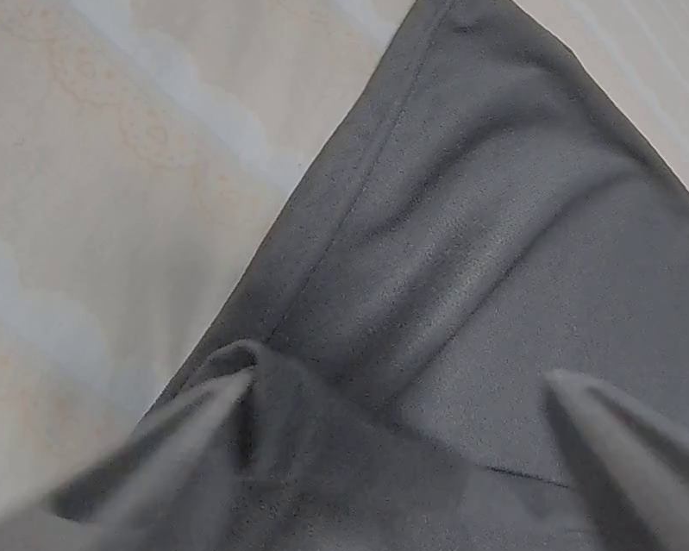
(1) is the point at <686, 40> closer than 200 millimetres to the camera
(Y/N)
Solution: N.
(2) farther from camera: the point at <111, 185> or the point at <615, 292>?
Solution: The point at <615, 292>.
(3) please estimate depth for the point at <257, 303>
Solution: 133 millimetres.
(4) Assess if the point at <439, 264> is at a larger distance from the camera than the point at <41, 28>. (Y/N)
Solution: Y.
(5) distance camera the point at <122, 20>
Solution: 119 millimetres.
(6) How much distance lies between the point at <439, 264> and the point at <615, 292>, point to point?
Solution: 114 millimetres.
